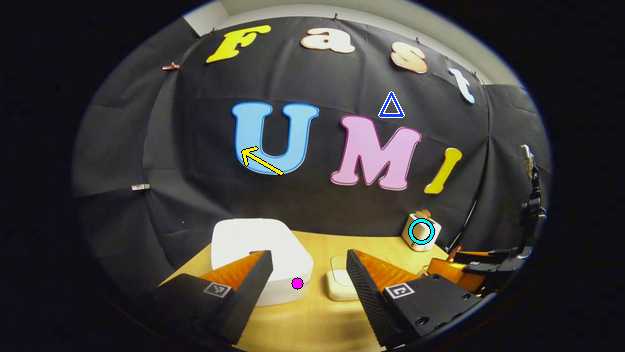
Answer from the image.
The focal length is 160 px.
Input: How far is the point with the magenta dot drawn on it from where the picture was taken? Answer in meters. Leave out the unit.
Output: 0.273
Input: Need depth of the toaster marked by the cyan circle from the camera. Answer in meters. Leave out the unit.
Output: 0.596
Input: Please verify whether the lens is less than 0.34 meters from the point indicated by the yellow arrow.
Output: no
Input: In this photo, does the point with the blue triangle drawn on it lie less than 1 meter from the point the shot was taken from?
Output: yes
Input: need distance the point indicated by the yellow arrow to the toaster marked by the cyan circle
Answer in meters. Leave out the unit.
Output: 0.889
